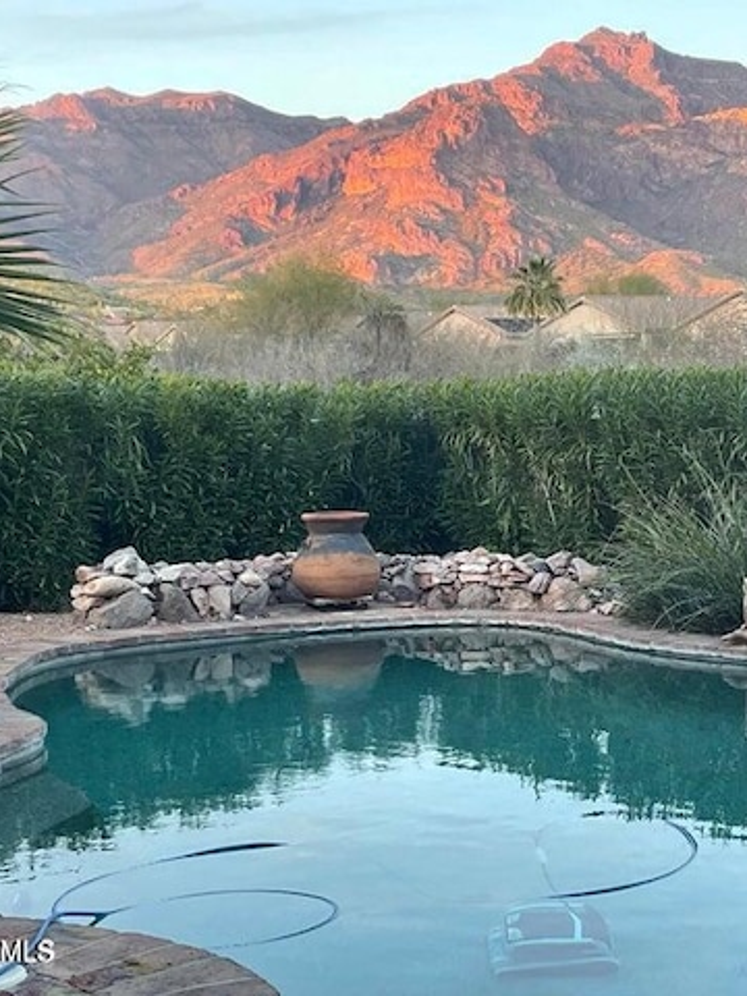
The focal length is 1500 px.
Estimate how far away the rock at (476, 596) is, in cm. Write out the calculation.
Endpoints: (456, 597), (497, 597)
Real size: about 32.1 cm
Apparent size = 497 - 456 = 41 px
Depth = focal length * real size / apparent size = 1500 * 32.1 / 41 = 1174.4 cm
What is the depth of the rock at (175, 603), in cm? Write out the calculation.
Endpoints: (156, 616), (200, 616)
Real size: about 32.3 cm
Apparent size = 200 - 156 = 44 px
Depth = focal length * real size / apparent size = 1500 * 32.3 / 44 = 1101.1 cm
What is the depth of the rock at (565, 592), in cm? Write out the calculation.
Endpoints: (539, 601), (591, 601)
Real size: about 39.6 cm
Apparent size = 591 - 539 = 52 px
Depth = focal length * real size / apparent size = 1500 * 39.6 / 52 = 1142.3 cm
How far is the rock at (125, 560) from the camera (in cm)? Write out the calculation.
Endpoints: (100, 566), (145, 566)
Real size: about 33.2 cm
Apparent size = 145 - 100 = 45 px
Depth = focal length * real size / apparent size = 1500 * 33.2 / 45 = 1106.7 cm
